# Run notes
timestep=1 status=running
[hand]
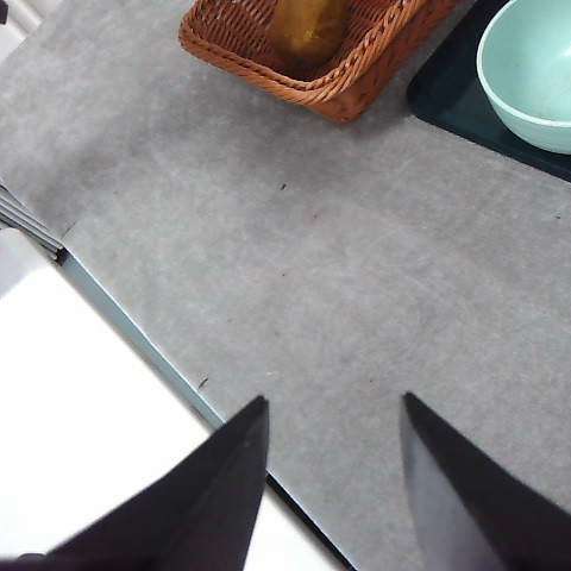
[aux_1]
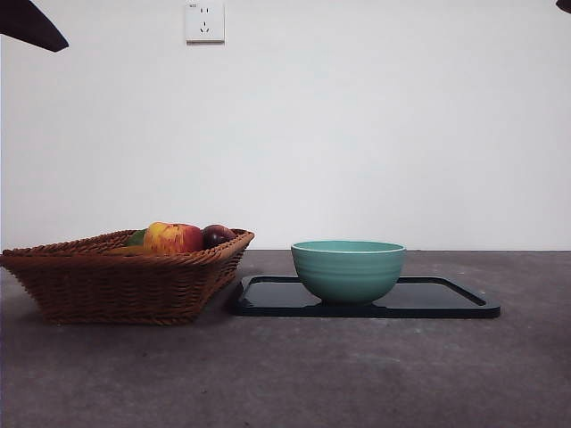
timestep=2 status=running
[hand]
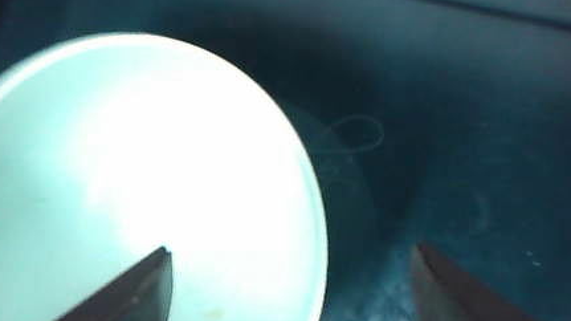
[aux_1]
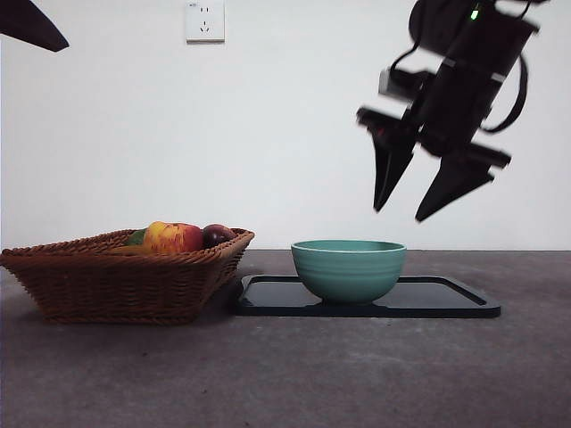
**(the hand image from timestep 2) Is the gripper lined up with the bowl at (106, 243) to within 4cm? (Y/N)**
N

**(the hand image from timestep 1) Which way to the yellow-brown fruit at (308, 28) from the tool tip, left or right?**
My answer: left.

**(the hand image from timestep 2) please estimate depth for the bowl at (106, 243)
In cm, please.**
Looks like 21.5cm.

